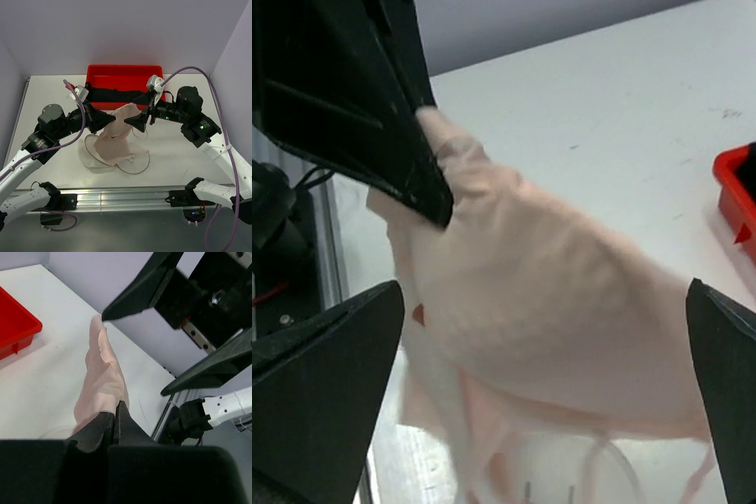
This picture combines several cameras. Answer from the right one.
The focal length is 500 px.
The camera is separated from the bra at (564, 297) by 7 inches.
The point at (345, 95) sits 7 inches from the camera.
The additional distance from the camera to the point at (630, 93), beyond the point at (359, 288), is 4 inches.
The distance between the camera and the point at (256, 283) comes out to 23 inches.
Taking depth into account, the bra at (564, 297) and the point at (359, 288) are 18 inches apart.
